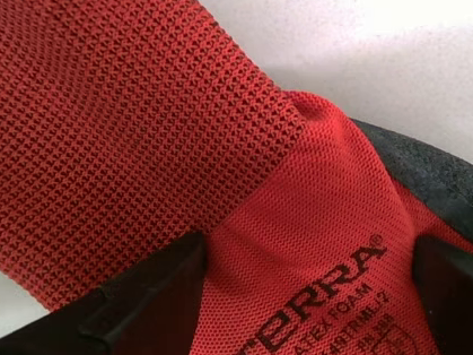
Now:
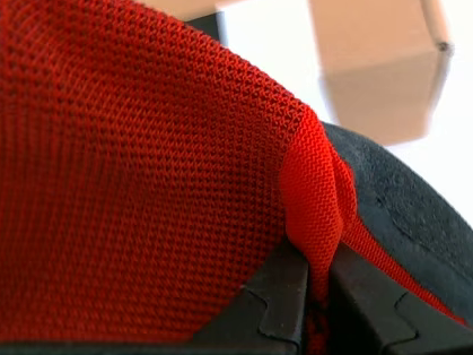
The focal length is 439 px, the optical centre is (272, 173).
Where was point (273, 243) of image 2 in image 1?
on the gripper
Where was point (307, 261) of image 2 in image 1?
on the gripper
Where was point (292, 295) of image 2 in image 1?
on the gripper
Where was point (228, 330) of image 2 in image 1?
on the gripper
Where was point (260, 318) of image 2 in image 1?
on the gripper
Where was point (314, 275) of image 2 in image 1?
on the gripper
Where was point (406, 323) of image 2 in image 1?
on the gripper
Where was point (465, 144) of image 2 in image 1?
out of view
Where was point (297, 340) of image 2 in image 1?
on the gripper
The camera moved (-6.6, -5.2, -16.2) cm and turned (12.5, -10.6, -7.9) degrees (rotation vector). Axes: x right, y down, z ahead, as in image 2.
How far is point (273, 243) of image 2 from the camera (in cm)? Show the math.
Match in image 1: it moves with the camera, so can't triangulate
Depth ≈ 10.4 cm
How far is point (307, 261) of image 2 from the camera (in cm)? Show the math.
Match in image 1: it moves with the camera, so can't triangulate
Depth ≈ 8.8 cm
